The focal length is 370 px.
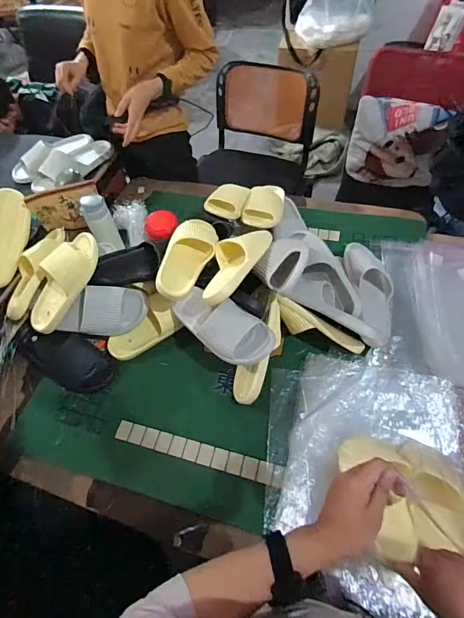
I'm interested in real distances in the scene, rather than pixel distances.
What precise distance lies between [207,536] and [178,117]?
42.39 inches

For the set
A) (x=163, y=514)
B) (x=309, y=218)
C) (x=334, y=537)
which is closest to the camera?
(x=334, y=537)

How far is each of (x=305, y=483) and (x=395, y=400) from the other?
9.79 inches

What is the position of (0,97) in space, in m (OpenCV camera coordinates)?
(-0.788, -0.721, 1.187)

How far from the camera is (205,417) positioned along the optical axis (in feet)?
2.576

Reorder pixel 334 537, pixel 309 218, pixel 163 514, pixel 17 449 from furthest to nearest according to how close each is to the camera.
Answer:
1. pixel 309 218
2. pixel 17 449
3. pixel 163 514
4. pixel 334 537

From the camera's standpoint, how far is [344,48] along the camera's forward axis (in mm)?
1735

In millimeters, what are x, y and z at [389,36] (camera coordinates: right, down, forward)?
(800, -1383, 1815)

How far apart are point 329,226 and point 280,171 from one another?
65.8cm

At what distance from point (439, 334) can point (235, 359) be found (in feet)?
1.484

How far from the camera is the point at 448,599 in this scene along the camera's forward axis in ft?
1.330

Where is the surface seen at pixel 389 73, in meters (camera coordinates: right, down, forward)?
(0.564, -0.847, 1.291)

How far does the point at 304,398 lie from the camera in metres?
0.765

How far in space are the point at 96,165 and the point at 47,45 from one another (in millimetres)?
1052

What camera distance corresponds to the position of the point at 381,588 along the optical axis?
1.973ft

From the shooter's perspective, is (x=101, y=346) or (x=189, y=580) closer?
(x=189, y=580)

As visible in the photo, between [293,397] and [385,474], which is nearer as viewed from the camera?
[385,474]

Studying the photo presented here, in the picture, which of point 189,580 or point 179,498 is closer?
point 189,580

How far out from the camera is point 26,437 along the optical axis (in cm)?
78.3

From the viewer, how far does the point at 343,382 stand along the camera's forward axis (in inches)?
30.43

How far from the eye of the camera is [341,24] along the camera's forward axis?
1.641m

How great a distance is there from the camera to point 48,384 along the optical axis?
83.4 cm

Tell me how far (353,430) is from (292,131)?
1742 mm
